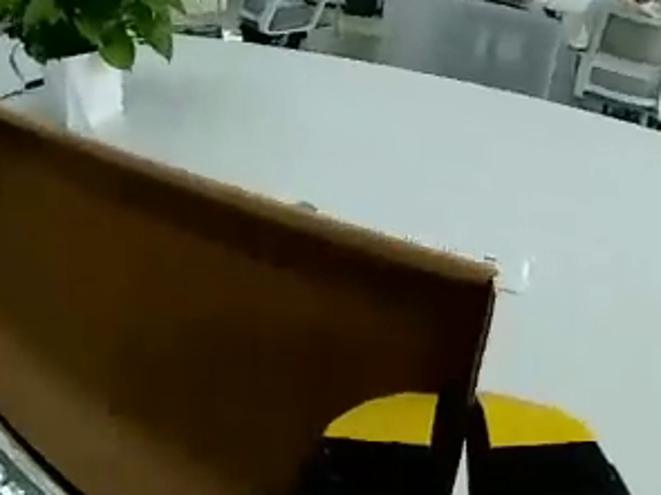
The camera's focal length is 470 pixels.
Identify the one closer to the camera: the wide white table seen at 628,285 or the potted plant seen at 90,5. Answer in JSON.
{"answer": "wide white table"}
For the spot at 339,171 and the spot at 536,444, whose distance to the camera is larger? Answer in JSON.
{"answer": "spot at 339,171"}
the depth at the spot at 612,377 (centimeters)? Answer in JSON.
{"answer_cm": 34.1}
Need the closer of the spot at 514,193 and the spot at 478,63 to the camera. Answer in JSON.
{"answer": "spot at 514,193"}
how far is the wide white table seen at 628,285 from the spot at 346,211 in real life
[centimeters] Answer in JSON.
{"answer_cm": 32.7}
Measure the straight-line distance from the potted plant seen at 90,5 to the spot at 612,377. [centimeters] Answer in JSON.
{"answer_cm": 78.9}
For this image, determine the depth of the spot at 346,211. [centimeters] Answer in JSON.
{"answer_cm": 54.1}
